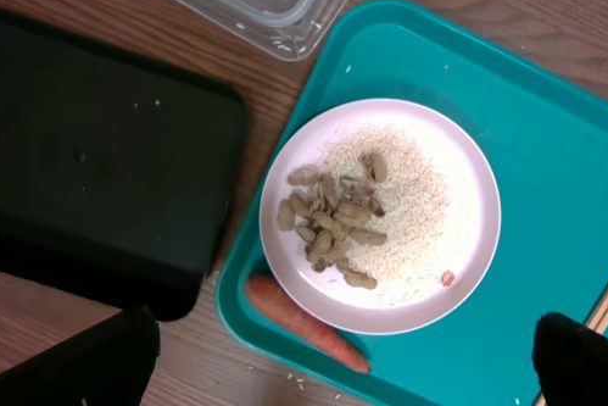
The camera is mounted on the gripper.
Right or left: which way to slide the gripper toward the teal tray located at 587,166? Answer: right
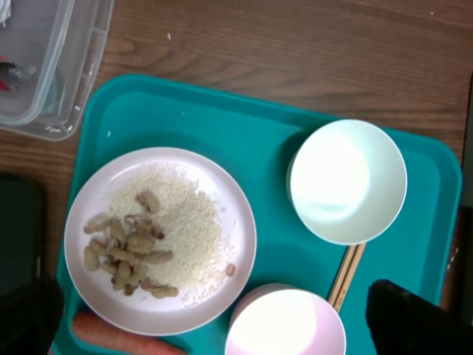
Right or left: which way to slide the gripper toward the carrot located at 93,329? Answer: left
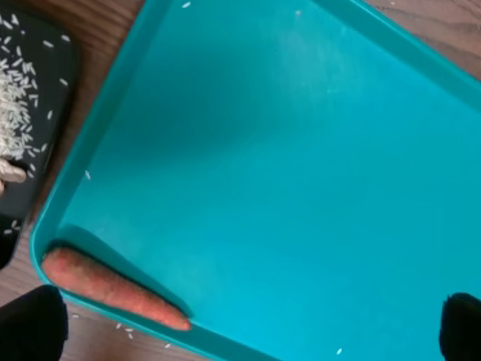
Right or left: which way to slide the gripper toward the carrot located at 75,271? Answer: left
